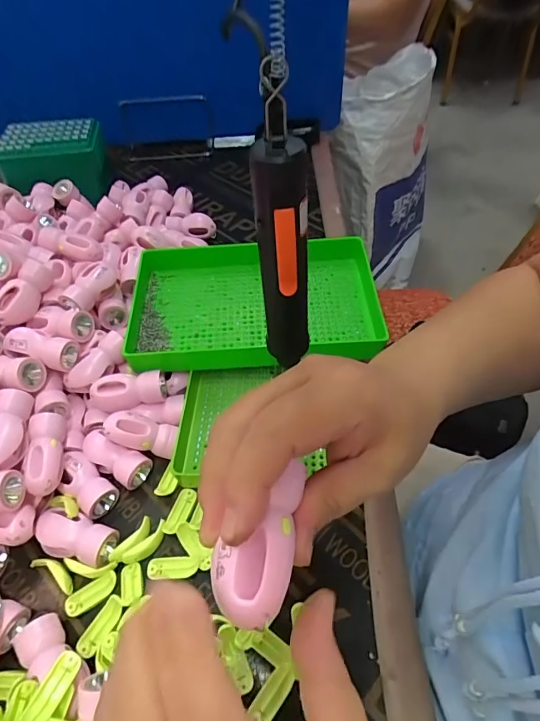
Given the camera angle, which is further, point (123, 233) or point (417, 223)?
point (417, 223)

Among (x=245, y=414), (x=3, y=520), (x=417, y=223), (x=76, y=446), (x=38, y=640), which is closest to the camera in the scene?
(x=245, y=414)

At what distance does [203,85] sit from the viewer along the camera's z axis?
621 millimetres

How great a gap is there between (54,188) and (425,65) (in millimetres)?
1090

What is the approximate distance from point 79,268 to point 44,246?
5.7cm

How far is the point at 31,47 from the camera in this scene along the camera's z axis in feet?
2.37

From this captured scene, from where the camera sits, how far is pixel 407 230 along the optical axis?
118.6 cm

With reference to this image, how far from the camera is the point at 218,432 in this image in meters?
0.19

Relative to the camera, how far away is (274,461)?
0.17m

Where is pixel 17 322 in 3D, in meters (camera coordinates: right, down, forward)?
(-0.241, -0.036, 0.413)

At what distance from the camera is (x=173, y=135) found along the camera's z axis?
80.9cm

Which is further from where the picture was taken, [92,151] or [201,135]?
[201,135]

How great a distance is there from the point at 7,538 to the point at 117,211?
1.287 feet

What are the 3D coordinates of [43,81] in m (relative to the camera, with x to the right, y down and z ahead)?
(-0.409, -0.503, 0.776)

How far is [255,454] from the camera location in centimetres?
17.3

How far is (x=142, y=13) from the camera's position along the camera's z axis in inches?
21.47

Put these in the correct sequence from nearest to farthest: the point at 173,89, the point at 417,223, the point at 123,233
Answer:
the point at 123,233, the point at 173,89, the point at 417,223

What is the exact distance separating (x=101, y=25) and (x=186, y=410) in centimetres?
58.9

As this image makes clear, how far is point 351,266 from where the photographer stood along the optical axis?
495 millimetres

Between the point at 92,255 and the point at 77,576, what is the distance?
322 mm

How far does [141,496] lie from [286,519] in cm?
24.6

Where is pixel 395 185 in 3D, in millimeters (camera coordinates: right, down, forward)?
(290, -404, 997)

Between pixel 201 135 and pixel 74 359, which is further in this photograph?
pixel 201 135
